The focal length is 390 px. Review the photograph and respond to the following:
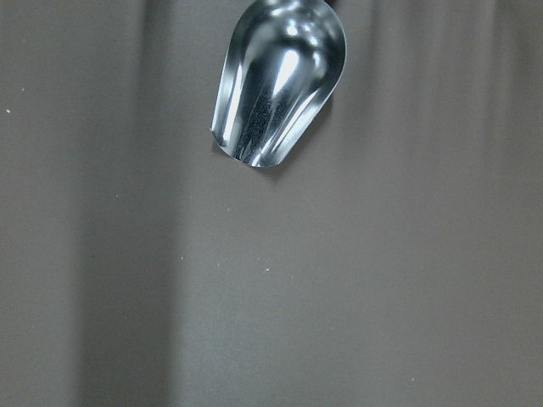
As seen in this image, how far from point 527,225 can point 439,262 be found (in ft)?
0.312

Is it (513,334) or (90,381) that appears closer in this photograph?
(90,381)

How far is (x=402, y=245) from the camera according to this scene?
37.3cm

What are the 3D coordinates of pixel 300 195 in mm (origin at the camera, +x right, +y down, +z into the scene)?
(26, -6, 365)

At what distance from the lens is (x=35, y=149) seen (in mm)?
346

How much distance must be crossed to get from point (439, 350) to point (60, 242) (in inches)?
14.54

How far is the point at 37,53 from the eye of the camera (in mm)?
342

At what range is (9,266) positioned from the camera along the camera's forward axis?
1.145 ft

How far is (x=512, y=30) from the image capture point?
1.215 ft

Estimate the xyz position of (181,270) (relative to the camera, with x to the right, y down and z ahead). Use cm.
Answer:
(-8.3, 6.2, 36.1)

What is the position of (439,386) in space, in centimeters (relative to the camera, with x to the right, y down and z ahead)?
(16.3, 18.0, 38.3)

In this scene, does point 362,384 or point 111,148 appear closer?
point 111,148

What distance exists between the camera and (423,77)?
1.203 feet

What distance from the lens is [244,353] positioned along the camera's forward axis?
368mm

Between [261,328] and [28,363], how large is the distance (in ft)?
0.700

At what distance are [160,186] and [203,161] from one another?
0.146ft

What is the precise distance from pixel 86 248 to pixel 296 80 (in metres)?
0.239

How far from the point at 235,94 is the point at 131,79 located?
0.315ft

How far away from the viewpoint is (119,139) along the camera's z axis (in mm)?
351

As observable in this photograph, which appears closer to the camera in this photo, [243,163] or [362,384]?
[243,163]

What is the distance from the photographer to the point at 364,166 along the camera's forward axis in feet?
1.205
